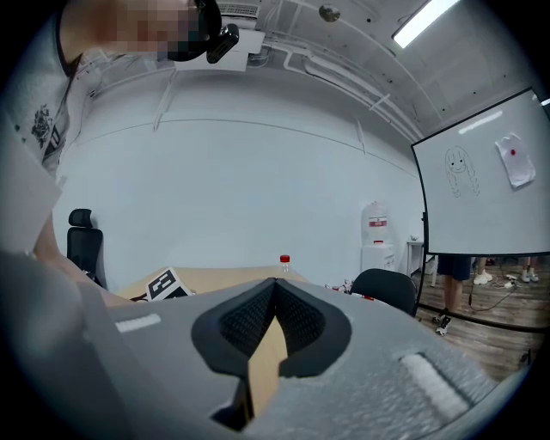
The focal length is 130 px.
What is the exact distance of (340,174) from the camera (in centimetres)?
129.0

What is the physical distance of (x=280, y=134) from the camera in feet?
3.794

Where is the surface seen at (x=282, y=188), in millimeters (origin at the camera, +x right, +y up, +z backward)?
(54, 249, -1108)

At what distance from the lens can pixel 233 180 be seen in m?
1.010

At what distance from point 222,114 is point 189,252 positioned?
1.298m

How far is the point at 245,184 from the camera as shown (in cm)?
103.3

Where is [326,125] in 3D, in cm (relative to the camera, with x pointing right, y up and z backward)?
(61.9, 112.6, -132.9)

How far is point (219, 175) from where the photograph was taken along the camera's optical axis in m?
0.986

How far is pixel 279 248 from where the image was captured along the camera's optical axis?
3.469 ft

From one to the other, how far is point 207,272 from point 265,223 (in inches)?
22.40

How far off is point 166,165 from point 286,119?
1.259 m

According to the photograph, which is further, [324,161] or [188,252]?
[324,161]

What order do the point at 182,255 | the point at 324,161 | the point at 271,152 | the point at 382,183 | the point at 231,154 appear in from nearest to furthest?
1. the point at 182,255
2. the point at 231,154
3. the point at 271,152
4. the point at 324,161
5. the point at 382,183

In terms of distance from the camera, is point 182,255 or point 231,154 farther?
point 231,154

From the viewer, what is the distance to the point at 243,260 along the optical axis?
0.979 meters

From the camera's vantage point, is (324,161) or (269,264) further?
(324,161)

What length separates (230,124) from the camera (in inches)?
41.04

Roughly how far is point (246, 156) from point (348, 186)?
1100mm

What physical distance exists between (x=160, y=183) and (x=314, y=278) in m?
1.585

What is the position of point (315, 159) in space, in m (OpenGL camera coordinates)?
(0.403, 0.589, -1.226)

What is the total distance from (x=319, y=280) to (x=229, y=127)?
1.668 m

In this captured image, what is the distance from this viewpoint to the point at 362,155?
1427 mm

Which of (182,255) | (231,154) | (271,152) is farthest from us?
(271,152)
